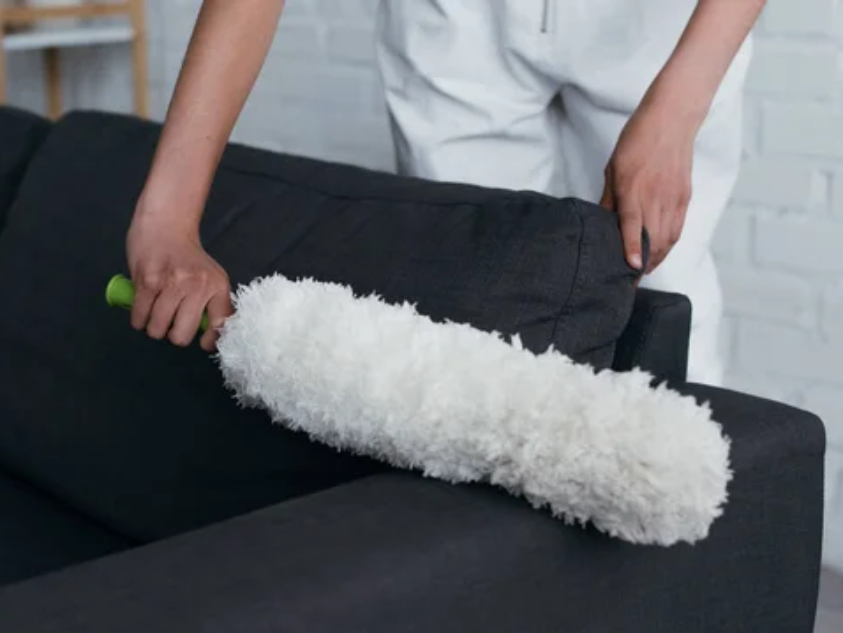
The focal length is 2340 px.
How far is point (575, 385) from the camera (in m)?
1.71
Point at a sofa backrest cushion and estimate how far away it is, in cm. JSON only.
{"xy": [254, 224], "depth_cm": 216.3}
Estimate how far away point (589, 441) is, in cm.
166.9
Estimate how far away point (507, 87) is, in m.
2.29
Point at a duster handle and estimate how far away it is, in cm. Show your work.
Location: (126, 297)
Opposite edges: (104, 288), (208, 325)
Size in the image = √((208 − 104)² + (325 − 288)²) = 110 px
Physical size ≈ 9.3 cm
Distance from the camera = focal length × physical size ÷ size in the image = 2340 × 9.3 ÷ 110 = 197.8 cm
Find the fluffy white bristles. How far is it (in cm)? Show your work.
Location: (477, 409)
Opposite edges: (226, 328), (723, 491)
Size in the image = √((723 − 226)² + (491 − 328)²) = 523 px
Physical size ≈ 38.8 cm
Distance from the camera = focal length × physical size ÷ size in the image = 2340 × 38.8 ÷ 523 = 173.6 cm
